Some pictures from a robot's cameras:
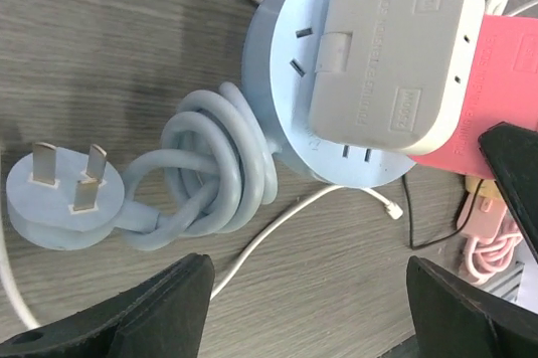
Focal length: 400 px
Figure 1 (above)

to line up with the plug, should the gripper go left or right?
left
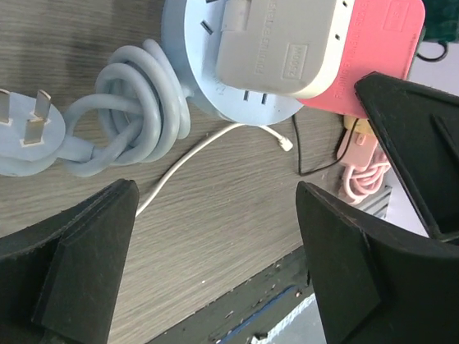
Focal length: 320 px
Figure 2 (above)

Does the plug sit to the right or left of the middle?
left
